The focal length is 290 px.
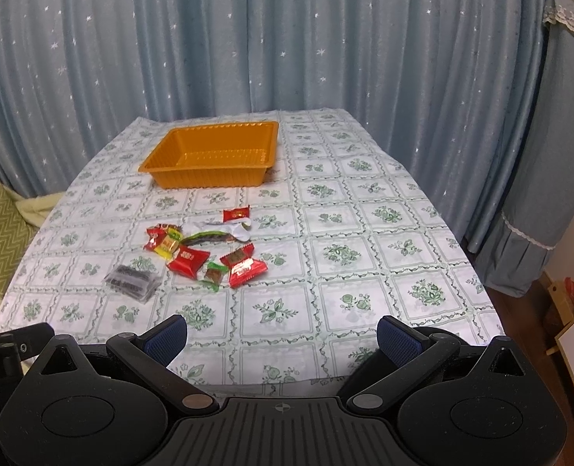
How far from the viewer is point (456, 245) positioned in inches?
16.57

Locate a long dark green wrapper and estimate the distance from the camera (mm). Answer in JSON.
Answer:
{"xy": [211, 237], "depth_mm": 441}

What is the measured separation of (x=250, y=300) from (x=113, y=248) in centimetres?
27.2

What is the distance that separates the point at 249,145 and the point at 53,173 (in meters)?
1.050

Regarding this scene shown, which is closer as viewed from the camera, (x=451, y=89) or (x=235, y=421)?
(x=235, y=421)

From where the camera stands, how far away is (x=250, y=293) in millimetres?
369

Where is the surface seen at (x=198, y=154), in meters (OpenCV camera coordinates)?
(-0.217, -0.197, 0.682)

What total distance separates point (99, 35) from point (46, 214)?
0.795 metres

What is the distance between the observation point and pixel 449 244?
42.4 cm

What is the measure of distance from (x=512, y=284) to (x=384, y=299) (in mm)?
1344

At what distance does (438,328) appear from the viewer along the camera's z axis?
0.998 ft

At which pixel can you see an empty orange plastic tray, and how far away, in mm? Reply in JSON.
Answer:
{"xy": [155, 165], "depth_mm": 566}

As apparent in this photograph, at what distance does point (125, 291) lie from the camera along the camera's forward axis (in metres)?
0.354

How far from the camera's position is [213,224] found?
450 millimetres

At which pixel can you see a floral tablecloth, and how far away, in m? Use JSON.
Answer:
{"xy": [361, 251], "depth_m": 0.422}

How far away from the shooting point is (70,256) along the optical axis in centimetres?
42.4

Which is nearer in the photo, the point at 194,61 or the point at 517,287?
the point at 194,61

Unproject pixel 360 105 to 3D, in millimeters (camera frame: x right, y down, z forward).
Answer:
(286, -502, 1040)

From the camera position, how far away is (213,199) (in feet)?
1.771

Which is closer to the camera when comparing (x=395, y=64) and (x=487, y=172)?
(x=395, y=64)
